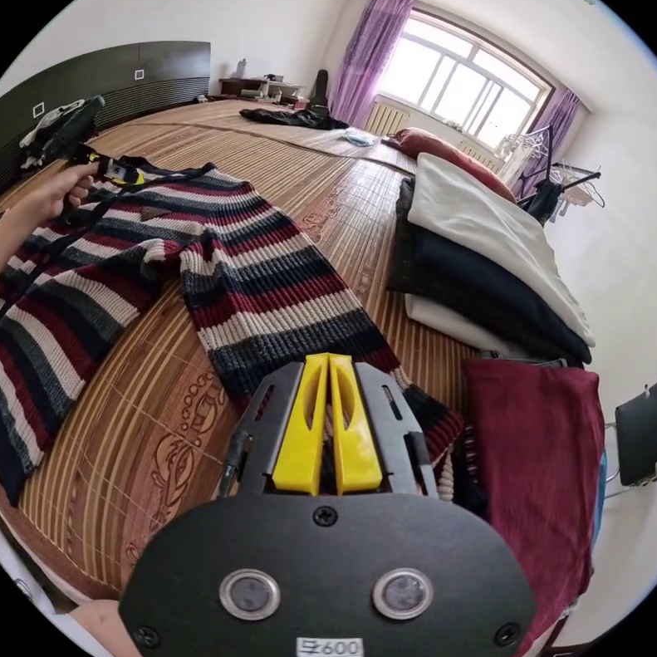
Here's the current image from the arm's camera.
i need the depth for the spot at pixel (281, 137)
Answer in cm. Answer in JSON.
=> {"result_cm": 70.5}
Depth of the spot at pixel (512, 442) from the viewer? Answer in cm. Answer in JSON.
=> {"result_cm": 19.0}
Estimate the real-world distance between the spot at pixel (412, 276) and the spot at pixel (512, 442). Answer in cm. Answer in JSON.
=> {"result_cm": 23.5}
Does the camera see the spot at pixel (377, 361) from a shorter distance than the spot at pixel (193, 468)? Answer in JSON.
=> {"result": false}
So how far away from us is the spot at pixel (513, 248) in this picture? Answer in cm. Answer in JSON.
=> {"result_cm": 27.4}
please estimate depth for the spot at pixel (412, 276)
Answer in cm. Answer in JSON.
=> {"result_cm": 28.4}
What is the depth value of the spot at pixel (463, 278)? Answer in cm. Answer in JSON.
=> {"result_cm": 26.8}
